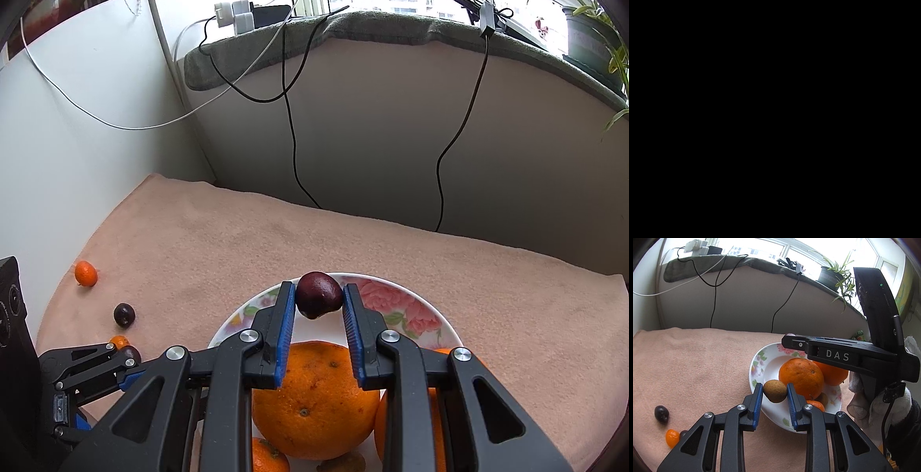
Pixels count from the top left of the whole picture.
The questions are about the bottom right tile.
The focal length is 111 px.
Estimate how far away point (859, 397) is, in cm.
9.1
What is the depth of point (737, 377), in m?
0.174
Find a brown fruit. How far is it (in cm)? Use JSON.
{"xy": [774, 391], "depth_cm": 10.9}
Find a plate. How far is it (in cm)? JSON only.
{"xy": [755, 364], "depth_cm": 16.9}
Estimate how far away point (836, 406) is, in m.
0.161
